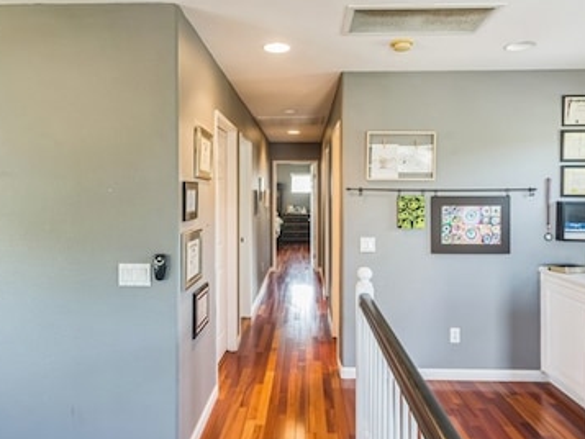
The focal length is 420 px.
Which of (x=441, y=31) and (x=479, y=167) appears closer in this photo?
(x=441, y=31)

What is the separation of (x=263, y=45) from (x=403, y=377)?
2158 mm

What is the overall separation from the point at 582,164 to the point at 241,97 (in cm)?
297

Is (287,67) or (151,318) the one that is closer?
(151,318)

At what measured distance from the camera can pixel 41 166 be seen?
2.18 m

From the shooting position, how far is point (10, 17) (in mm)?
2133

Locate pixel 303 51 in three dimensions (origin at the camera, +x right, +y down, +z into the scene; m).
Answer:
(0.08, -1.13, 2.80)

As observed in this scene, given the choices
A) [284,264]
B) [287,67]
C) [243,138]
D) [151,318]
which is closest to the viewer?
[151,318]

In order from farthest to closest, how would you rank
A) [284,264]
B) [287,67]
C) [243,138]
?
[284,264] > [243,138] > [287,67]

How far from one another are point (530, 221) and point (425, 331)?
3.90ft

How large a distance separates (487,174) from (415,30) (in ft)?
4.70

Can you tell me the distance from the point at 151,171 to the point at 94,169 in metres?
0.30

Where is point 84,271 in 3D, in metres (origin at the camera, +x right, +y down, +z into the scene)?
(-1.07, 0.26, 2.20)

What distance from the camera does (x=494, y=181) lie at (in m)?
3.33

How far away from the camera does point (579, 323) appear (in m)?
2.87

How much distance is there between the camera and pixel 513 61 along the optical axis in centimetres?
305

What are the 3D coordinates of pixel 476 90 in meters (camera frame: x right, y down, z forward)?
(1.44, -1.02, 3.30)

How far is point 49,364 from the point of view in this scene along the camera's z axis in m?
2.22

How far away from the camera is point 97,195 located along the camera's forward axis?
218cm

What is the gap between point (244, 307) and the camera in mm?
4881

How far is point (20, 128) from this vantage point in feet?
7.12

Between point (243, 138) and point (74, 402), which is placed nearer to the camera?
point (74, 402)

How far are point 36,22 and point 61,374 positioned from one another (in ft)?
5.97
